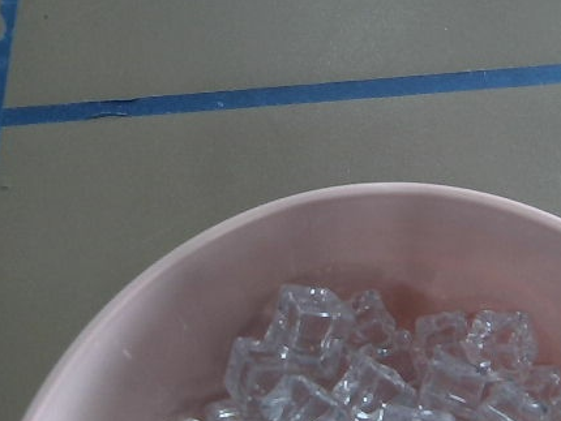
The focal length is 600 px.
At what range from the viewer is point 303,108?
0.29 metres

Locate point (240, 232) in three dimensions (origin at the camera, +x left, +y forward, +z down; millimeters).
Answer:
(11, 174, 6)

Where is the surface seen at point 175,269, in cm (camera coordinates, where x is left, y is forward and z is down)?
(2.9, 17.2, 1.7)

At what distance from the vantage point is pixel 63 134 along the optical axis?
0.30 metres

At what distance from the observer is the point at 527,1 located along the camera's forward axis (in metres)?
0.30

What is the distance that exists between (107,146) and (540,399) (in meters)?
0.22

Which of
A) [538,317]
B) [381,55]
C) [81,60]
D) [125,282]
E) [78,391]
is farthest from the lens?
[81,60]

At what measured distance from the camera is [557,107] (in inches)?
10.87

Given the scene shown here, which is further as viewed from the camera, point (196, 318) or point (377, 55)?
point (377, 55)

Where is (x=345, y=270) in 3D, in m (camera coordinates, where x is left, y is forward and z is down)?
(-0.022, 0.204, 0.020)

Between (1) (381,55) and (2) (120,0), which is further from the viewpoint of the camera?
(2) (120,0)

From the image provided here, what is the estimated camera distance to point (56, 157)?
30.1cm

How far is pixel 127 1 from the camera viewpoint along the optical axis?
0.33 m

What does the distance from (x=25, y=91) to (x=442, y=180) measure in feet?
0.69

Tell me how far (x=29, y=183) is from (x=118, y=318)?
15.4 centimetres

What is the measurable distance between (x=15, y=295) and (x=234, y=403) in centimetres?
12.6

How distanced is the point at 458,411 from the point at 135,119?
202 millimetres

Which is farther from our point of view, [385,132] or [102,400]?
[385,132]

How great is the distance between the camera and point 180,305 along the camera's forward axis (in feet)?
0.61

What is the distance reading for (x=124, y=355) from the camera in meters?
0.18

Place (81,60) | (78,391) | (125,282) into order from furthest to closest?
(81,60), (125,282), (78,391)

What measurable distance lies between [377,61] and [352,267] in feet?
0.44

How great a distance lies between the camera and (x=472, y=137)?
0.28 metres
